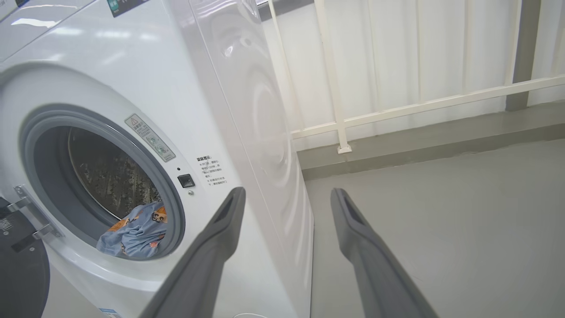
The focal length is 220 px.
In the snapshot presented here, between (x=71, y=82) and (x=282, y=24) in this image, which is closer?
(x=71, y=82)

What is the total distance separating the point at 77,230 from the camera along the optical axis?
0.47 metres

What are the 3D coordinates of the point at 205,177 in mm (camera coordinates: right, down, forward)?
(-110, 3, 316)

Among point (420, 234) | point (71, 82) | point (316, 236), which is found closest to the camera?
point (71, 82)

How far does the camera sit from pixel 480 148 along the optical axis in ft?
3.15

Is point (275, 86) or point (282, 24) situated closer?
point (275, 86)

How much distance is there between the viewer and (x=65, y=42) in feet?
0.84

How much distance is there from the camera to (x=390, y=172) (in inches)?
41.07

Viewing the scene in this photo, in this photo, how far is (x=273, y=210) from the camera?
1.376 feet

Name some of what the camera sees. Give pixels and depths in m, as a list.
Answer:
- white railing (397, 110): 1.093 m

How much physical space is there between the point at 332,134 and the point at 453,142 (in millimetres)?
590

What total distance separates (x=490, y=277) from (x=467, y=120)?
0.95 metres

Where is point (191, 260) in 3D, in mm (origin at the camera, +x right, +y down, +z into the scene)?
(-28, 27, 67)

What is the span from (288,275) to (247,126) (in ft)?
0.99

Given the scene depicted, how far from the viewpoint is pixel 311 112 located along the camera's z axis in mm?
1244

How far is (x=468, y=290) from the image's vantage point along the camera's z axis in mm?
502

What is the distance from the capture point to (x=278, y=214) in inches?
17.68

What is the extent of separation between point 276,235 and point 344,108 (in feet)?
3.22
